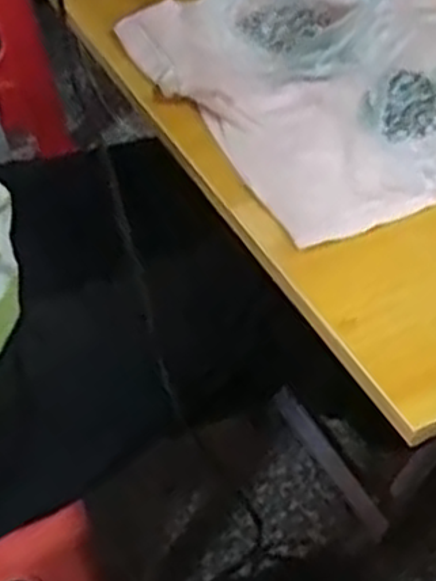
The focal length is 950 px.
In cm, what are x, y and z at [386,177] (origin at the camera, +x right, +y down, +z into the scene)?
(12.2, -8.2, 68.6)

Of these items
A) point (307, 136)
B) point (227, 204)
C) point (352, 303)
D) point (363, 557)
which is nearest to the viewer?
point (352, 303)

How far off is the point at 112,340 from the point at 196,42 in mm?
266

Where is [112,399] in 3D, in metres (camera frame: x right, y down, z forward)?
(-0.077, 0.080, 0.701)

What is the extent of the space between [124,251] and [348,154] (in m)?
0.19

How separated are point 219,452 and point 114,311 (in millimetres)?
409

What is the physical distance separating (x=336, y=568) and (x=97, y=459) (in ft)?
1.40

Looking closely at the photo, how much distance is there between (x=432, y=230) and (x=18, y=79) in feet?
3.15

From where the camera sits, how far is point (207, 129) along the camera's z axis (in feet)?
2.40

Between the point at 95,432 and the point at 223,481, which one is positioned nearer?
the point at 95,432

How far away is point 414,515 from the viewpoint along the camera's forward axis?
1021mm

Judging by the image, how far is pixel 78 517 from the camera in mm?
728

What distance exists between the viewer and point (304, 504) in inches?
43.76

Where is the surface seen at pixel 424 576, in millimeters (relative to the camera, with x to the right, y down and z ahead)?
(224, 311, 1008)

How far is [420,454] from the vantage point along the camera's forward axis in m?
0.97

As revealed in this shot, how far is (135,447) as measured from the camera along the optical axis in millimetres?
722

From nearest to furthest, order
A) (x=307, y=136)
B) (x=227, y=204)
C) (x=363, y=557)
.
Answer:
1. (x=227, y=204)
2. (x=307, y=136)
3. (x=363, y=557)

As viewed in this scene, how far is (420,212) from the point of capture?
0.66 metres

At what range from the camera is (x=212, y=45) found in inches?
31.53

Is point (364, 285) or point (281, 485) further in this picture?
point (281, 485)

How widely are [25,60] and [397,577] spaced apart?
3.018 feet

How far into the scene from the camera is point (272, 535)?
1.06m

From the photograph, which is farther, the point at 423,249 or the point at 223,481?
the point at 223,481
